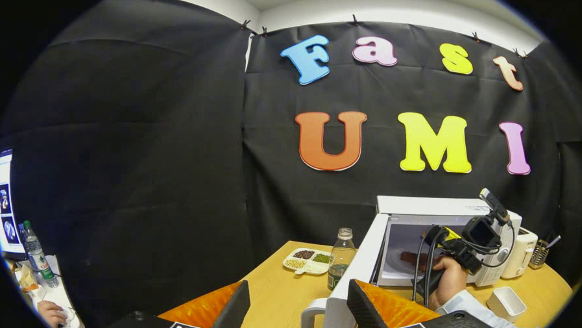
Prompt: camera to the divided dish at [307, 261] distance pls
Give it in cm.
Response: 57.6

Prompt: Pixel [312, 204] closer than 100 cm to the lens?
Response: Yes.

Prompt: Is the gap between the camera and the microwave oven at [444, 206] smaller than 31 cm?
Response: No.

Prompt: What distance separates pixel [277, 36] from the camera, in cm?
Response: 99.8

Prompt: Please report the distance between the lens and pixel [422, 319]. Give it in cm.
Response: 5.9

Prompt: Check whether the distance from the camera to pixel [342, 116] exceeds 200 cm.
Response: No.

